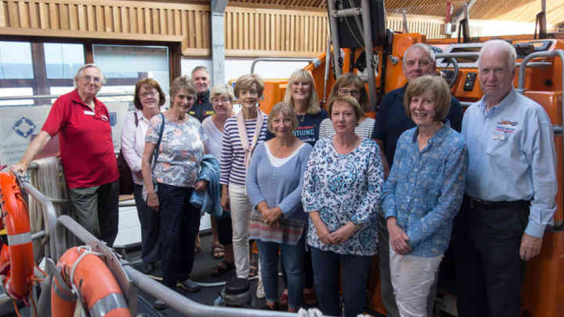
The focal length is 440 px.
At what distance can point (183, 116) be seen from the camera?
343 centimetres

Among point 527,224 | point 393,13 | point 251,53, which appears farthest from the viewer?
point 393,13

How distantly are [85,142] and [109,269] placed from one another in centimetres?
225

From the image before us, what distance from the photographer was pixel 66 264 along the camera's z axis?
149 centimetres

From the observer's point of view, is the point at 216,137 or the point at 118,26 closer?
the point at 216,137

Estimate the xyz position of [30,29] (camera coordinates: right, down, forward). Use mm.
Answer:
(-3531, -1809, 6221)

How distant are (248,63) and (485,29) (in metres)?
7.71

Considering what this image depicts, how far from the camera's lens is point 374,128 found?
2851mm

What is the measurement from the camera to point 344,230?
247 cm

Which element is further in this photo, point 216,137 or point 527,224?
point 216,137

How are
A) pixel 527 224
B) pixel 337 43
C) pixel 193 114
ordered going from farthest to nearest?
1. pixel 193 114
2. pixel 337 43
3. pixel 527 224

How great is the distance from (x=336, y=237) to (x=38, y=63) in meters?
5.92

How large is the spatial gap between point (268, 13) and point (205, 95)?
511cm

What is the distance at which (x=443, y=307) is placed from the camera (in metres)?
2.83

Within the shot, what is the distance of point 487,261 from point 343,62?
88.9 inches

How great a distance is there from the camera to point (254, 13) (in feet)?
28.6

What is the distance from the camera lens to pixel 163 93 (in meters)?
3.97

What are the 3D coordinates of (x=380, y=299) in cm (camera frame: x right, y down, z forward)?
(70, 100, 314)

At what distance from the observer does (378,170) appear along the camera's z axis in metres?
2.50

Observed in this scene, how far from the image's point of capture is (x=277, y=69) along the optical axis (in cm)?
978

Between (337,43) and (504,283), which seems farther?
(337,43)

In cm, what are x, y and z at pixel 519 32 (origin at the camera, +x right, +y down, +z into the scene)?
(689, -367, 1291)

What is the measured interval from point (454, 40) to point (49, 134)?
160 inches
